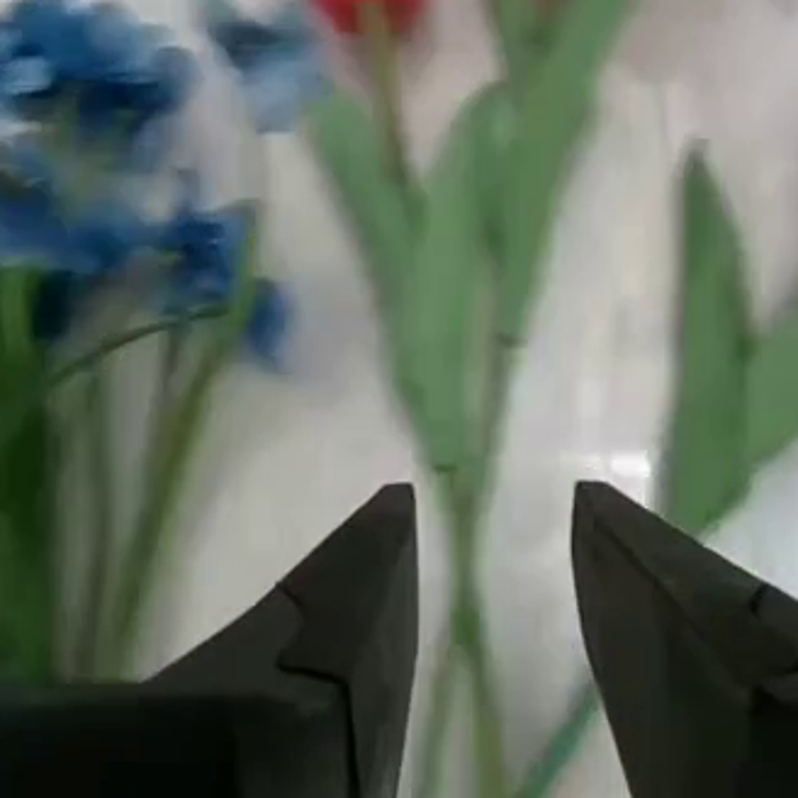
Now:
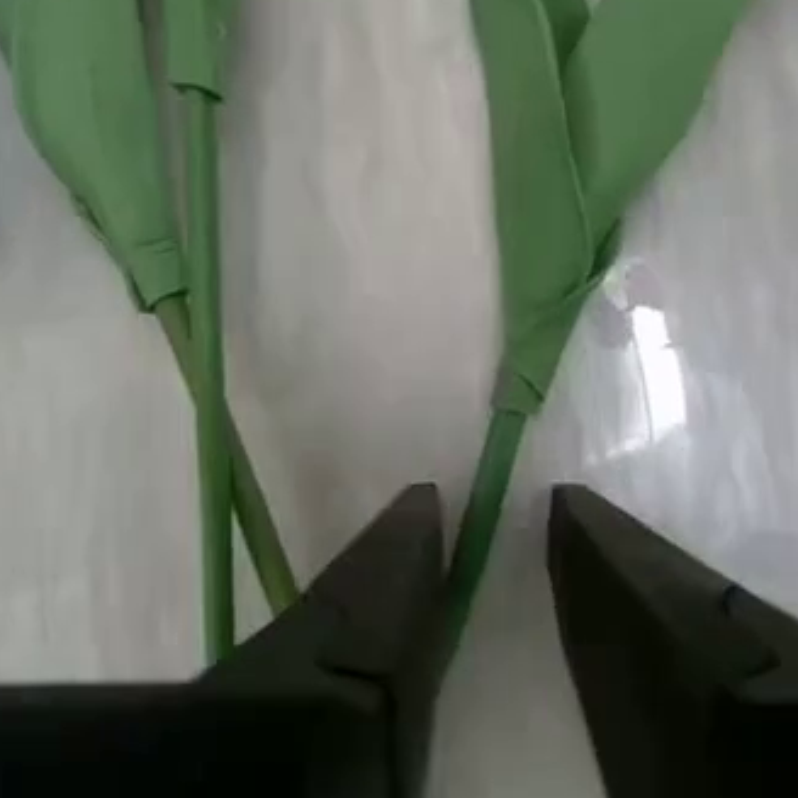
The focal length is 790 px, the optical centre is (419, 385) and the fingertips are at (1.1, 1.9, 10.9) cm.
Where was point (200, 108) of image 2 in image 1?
[499, 349]
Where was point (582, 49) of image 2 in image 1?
[751, 362]
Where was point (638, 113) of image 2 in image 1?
[773, 413]
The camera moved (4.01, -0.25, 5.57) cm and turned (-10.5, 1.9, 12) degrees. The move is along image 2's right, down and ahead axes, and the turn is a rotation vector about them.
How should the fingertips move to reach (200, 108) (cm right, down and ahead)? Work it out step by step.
Same point in image 1: (499, 349)
Lens distortion: small
With the camera's turn undone = (499, 349) rotated by (10.5, -1.9, -12) degrees = (450, 189)
Disparity in x = 450 - 200 = 250 px
Pixels from centre = 450 - 419 = 31 px
Depth = (focal length × move right - pixels from centre × move ahead) / disparity = (790 × 4.01 - 31 × 5.57) / 250 = (3167.9 - 172.67) / 250 = 2995.23 / 250 = 12.0 cm
Right of the camera = (x - centre x) × depth / focal length = (200 - 419) × 12.0 / 790 = -3.3 cm
Down from the camera = (y - centre y) × depth / focal length = (108 - 385) × 12.0 / 790 = -4.2 cm
Offset = (right, down, depth) - fingertips = (-3.3, -4.2, 12.0) - (1.1, 1.9, 10.9) = (-4.4, -6.1, 1.1) cm
Between the fingers? no
